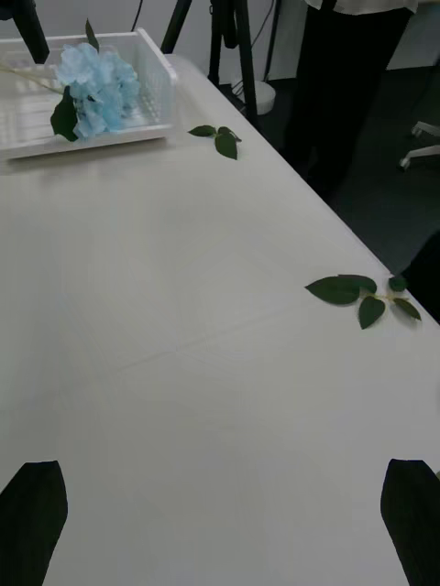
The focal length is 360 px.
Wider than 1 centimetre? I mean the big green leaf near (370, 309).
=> yes
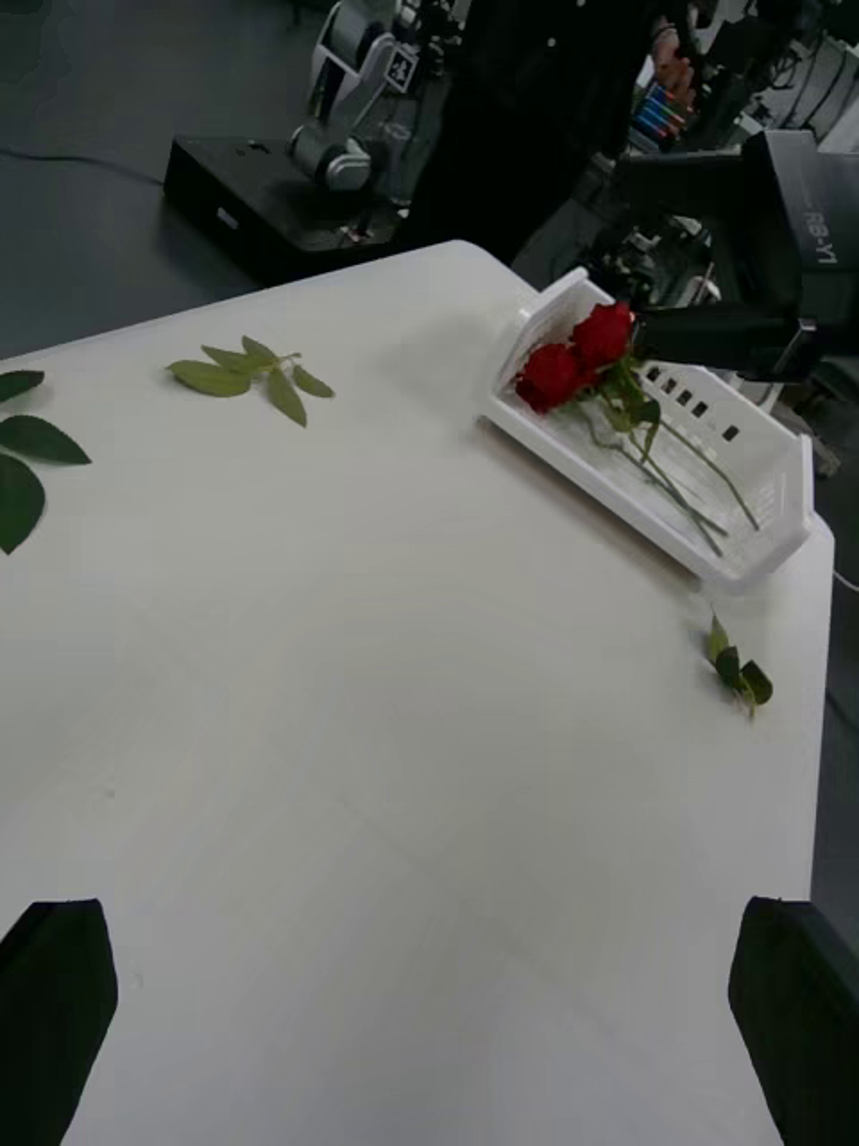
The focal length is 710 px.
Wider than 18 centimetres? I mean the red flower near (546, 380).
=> no
